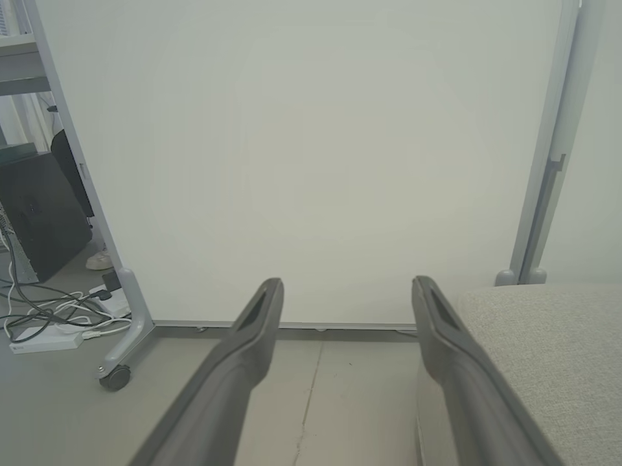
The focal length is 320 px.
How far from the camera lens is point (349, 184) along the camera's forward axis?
69.0 cm

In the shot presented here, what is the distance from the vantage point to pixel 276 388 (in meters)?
0.748

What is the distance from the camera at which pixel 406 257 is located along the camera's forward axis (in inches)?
28.87

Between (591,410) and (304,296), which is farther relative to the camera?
(304,296)

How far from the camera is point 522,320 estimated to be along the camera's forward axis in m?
0.362

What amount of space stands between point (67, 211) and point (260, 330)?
193.2 centimetres

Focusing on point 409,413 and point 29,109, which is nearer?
point 409,413

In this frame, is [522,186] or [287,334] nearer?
[522,186]

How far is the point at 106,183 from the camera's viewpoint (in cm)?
77.3

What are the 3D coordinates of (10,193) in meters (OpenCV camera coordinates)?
(-1.120, -0.144, 1.272)

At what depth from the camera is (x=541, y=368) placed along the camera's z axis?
0.288 m

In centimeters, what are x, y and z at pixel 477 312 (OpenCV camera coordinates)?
(22.7, 10.9, 40.5)

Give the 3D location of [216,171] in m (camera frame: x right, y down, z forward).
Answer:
(-0.203, -0.131, 0.723)

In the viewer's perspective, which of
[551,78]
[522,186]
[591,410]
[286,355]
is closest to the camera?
[591,410]

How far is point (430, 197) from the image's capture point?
26.55 inches

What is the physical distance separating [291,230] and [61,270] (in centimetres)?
130.4

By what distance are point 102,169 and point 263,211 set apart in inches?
14.55

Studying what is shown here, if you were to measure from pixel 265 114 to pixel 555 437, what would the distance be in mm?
662

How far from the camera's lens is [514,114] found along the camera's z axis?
23.24 inches

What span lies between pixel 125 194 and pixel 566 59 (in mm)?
946

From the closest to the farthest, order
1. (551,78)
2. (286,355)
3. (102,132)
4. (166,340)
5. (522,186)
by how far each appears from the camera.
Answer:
1. (551,78)
2. (522,186)
3. (102,132)
4. (286,355)
5. (166,340)

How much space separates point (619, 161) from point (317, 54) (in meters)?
0.640

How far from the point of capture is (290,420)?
65.8 cm
